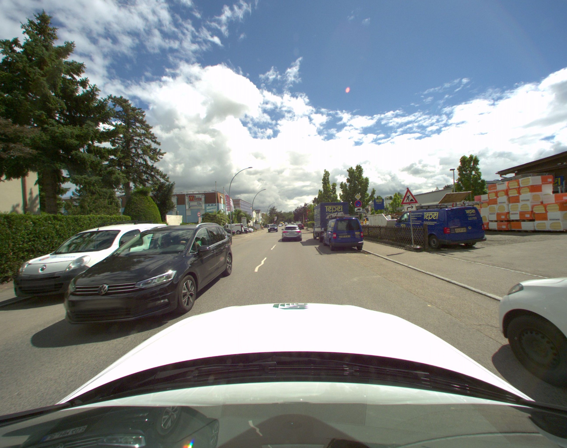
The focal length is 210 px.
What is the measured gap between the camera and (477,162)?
29560mm

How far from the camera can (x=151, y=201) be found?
13991 millimetres

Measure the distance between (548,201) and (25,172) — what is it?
27942 mm

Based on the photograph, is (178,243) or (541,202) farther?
(541,202)

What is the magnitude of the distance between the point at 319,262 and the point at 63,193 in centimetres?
1575

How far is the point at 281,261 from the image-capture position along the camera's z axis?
29.5ft

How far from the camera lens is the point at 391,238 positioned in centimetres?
1313

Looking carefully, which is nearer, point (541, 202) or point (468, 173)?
point (541, 202)

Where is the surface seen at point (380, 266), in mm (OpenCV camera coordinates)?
(3183, 1474, 7282)

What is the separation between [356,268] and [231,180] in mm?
27214

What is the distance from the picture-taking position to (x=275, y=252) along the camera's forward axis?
11.4 metres

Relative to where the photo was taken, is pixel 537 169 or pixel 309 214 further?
pixel 309 214

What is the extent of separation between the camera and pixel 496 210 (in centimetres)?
1422

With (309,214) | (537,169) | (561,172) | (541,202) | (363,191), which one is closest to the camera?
(541,202)

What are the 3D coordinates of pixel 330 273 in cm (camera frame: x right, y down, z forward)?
(128, 152, 638)

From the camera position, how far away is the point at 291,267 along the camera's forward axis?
7.47m

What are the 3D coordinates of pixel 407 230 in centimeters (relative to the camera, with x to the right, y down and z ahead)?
(710, 44, 1254)

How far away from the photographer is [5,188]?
13407 millimetres

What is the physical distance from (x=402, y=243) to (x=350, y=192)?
19621mm

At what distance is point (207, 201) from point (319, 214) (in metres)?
46.7

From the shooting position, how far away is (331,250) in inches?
459

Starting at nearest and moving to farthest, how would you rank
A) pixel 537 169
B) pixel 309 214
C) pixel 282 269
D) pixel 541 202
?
1. pixel 282 269
2. pixel 541 202
3. pixel 537 169
4. pixel 309 214

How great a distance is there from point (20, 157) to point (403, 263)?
15276 mm
